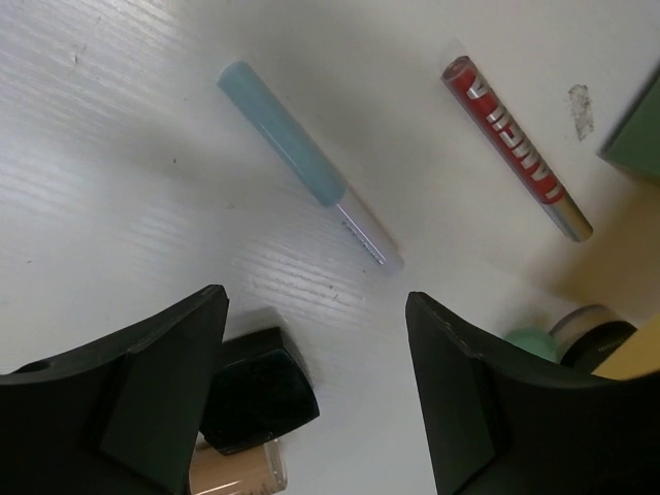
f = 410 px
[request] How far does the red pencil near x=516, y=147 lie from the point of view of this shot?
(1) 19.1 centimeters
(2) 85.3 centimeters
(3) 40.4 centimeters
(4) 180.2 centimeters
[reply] (1) 19.1 centimeters
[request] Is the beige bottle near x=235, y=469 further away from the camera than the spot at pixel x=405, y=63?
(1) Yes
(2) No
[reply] (1) Yes
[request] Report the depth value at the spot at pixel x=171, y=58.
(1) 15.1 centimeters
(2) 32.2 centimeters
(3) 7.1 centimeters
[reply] (1) 15.1 centimeters
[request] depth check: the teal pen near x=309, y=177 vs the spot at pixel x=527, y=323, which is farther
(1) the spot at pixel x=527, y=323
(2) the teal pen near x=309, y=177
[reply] (1) the spot at pixel x=527, y=323
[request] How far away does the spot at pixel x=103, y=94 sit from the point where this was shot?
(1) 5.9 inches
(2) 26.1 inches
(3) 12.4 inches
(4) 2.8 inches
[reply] (1) 5.9 inches
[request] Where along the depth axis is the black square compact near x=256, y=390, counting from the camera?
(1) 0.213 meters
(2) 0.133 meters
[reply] (1) 0.213 meters
